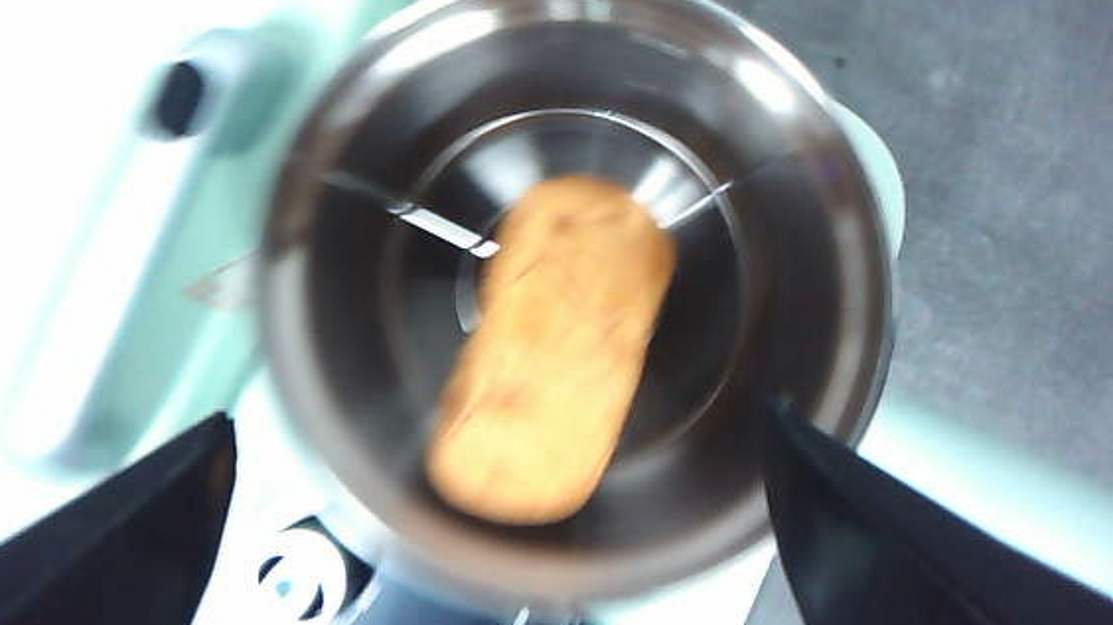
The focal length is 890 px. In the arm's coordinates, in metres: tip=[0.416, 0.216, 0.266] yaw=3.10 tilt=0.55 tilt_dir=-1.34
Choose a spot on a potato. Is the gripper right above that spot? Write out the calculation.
Potato: pixel (557, 349)
Going straight down, the gripper lands at: (558, 410)
Gap right in the image ≈ 0.000 m
Gap up in the image ≈ 0.014 m
Image right, in the arm's axes = (cos(yaw), sin(yaw)) = (cos(3.10), sin(3.10)) = (-0.999, 0.042)
Image up, in the arm's axes = (-sin(yaw), cos(yaw)) = (-0.042, -0.999)
Move = gap right · image right + gap up · image up = 0.000 · (-0.999, 0.042) + 0.014 · (-0.042, -0.999) = (-0.001, -0.014) m
New position = tip + move = (0.416, 0.216) + (-0.001, -0.014) = (0.415, 0.202) m
Length of the move = √((-0.001)² + (-0.014)²) = 0.014 m
Lined up (within 0.02 m)? 0.014 < 0.02, so yes
